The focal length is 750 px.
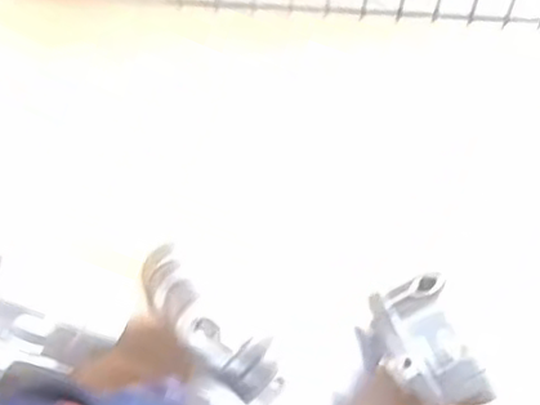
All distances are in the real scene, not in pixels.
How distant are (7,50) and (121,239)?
32.9cm

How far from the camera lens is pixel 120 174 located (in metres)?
1.051

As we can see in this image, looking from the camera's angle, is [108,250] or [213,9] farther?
[213,9]

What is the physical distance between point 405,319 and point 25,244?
0.479 meters

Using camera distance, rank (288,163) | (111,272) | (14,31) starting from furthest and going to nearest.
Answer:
(288,163)
(14,31)
(111,272)

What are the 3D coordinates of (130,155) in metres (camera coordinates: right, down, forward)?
(-0.199, -0.065, 1.082)

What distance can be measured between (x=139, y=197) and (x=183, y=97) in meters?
0.225

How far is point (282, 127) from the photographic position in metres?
1.229

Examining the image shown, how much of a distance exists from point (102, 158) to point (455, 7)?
1.874ft

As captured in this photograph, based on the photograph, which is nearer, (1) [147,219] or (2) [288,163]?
(1) [147,219]

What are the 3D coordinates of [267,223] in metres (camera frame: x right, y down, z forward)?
(-0.005, 0.033, 1.137)

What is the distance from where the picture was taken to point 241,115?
1.229 meters

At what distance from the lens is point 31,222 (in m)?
0.911

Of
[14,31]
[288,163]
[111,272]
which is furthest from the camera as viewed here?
[288,163]

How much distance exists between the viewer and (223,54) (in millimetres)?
1195

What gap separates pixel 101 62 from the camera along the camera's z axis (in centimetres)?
116.0

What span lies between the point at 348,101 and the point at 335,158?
0.089 meters

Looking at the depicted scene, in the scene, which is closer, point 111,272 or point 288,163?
point 111,272

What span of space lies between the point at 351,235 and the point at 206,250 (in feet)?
0.814

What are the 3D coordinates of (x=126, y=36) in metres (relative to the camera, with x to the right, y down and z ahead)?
(-0.216, -0.245, 1.159)

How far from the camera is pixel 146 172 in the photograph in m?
1.085

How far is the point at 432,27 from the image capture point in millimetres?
1189

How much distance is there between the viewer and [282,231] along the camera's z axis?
1.141 m
